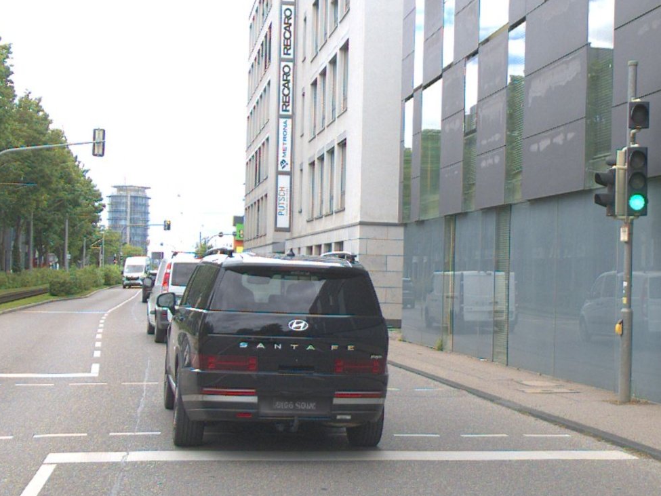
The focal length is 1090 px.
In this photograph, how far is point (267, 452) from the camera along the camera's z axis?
929cm

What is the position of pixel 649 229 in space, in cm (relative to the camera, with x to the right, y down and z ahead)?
(436, -24, 1487)

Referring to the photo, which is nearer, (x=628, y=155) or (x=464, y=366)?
(x=628, y=155)

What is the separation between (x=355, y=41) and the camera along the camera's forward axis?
38205 millimetres

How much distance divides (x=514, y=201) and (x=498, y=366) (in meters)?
3.02

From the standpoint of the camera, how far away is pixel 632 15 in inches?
602

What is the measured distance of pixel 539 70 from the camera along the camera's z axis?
62.6 feet

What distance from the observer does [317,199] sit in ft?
153

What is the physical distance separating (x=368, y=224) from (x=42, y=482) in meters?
28.1

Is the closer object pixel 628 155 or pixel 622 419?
pixel 622 419

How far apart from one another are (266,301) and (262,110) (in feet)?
223

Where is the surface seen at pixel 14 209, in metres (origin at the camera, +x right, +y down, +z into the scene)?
(-22.79, -2.64, 79.74)

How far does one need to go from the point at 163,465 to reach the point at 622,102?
9385 mm

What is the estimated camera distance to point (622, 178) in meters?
14.3

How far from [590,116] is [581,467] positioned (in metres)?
8.45

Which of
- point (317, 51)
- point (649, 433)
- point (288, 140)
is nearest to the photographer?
point (649, 433)

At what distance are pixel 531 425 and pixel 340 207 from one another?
2939cm

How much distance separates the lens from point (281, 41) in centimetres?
5494

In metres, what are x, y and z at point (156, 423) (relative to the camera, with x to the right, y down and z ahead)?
(-1.82, 1.75, 11.53)

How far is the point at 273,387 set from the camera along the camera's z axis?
8.72 metres

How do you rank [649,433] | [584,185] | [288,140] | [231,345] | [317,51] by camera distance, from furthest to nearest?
[288,140] → [317,51] → [584,185] → [649,433] → [231,345]

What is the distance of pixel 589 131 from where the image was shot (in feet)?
55.1

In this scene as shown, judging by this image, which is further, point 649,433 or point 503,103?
point 503,103
